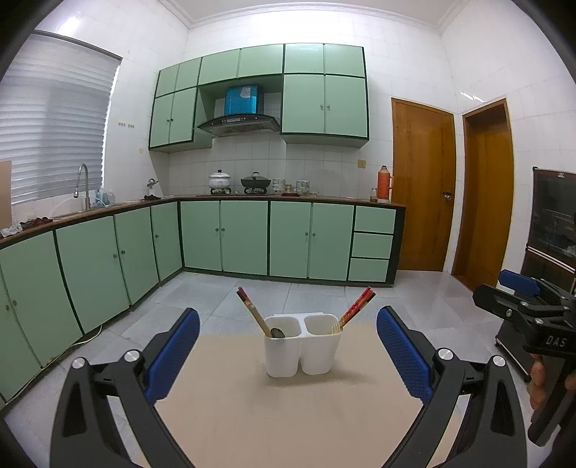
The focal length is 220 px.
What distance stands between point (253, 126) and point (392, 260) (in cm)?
186.8

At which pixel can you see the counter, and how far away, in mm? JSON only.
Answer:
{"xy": [288, 414], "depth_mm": 316}

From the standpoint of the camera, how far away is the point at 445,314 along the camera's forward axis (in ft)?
4.70

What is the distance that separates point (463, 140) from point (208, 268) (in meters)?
3.31

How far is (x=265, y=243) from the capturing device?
1986mm

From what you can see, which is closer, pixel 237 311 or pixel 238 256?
pixel 237 311

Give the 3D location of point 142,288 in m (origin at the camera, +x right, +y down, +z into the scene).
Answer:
(-1.181, 0.350, 1.483)

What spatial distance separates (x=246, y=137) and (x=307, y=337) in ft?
7.87

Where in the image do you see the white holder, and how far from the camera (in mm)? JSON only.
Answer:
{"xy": [302, 351], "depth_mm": 398}

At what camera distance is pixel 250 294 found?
1816mm

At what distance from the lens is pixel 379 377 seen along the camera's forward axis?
0.40 m

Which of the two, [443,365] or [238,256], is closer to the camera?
[443,365]

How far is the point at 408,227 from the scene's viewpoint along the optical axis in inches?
89.84

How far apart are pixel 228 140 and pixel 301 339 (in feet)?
8.14

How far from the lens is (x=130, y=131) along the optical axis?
1639 mm

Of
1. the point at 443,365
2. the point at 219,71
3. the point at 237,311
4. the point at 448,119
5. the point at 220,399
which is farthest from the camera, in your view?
the point at 448,119

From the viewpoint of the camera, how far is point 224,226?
200.0 centimetres

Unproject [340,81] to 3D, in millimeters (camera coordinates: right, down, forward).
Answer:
(483, -1503, 1580)

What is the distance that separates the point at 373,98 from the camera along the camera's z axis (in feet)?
6.38
